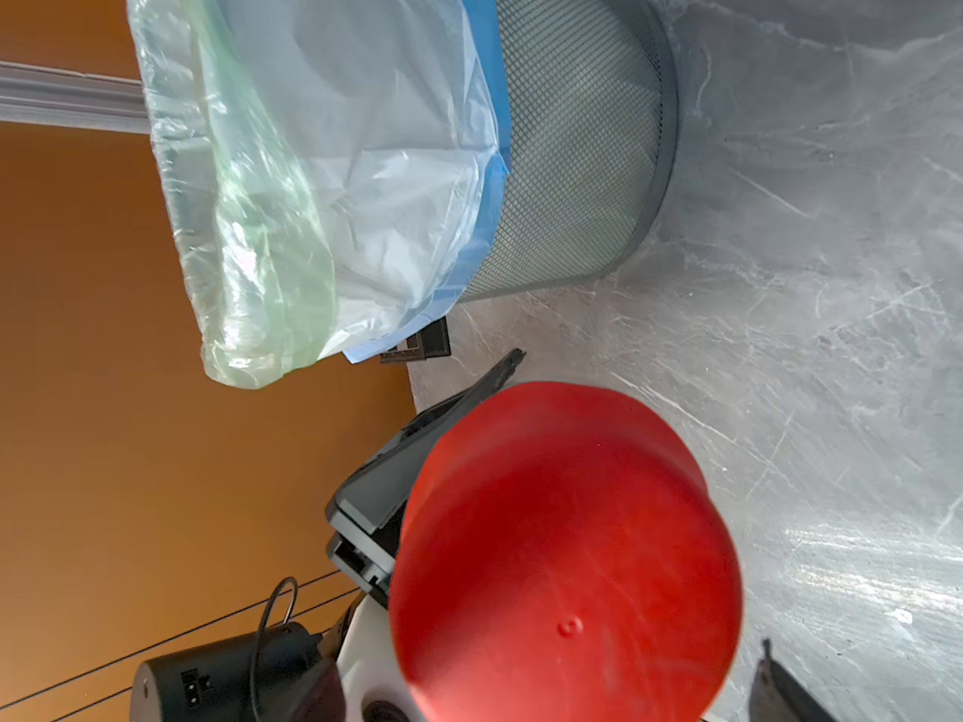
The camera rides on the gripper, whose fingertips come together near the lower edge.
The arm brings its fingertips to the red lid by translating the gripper 0.1 inches to the right, 0.8 inches up and 0.0 inches back.
